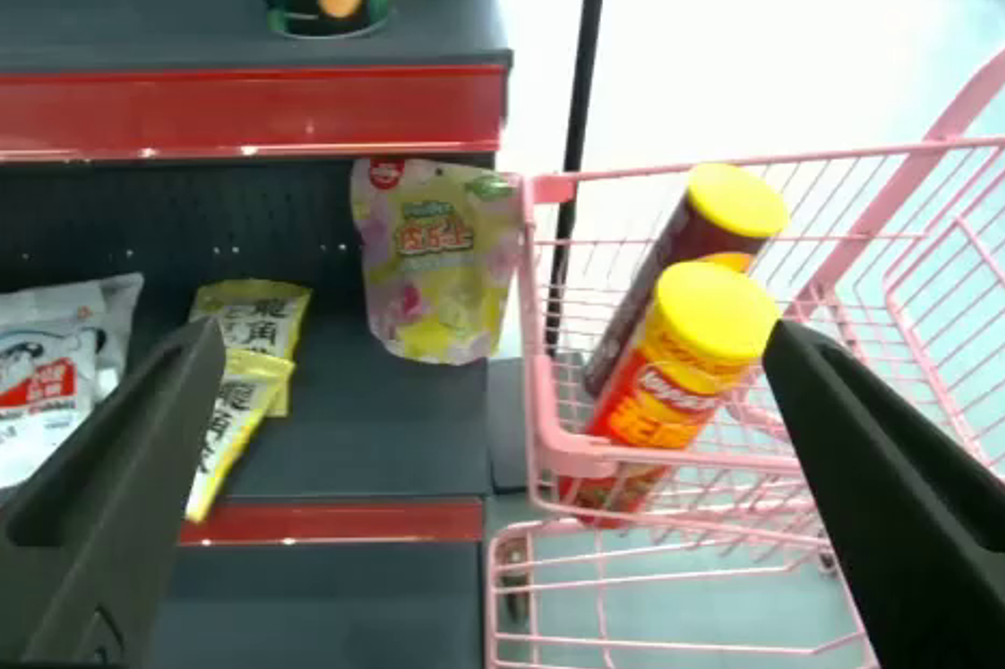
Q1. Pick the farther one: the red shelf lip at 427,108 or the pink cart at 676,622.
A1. pink cart

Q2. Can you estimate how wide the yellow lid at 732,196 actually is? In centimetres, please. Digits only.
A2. 6.8

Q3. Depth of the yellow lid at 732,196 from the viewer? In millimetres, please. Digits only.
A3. 458

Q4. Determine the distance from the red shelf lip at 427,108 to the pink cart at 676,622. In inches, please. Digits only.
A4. 37.5

